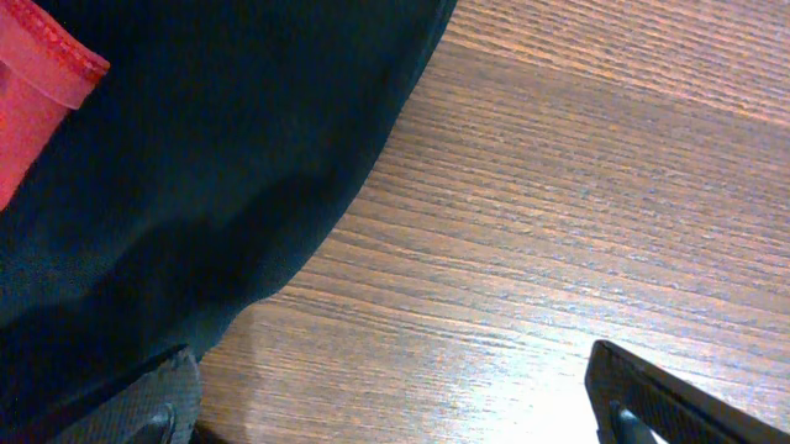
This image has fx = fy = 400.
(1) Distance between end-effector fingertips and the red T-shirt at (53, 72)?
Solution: 113 millimeters
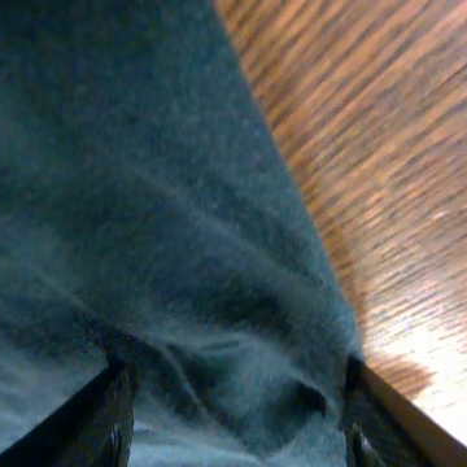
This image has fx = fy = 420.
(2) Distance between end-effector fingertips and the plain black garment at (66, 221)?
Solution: 52 millimeters
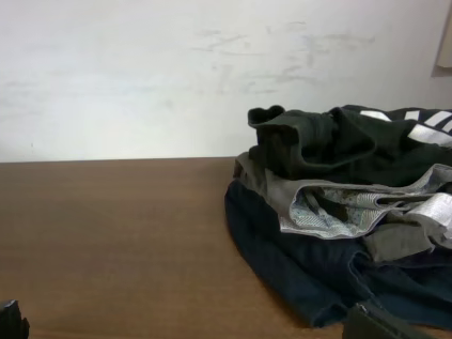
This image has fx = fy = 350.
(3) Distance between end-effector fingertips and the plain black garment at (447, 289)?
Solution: 305 millimeters
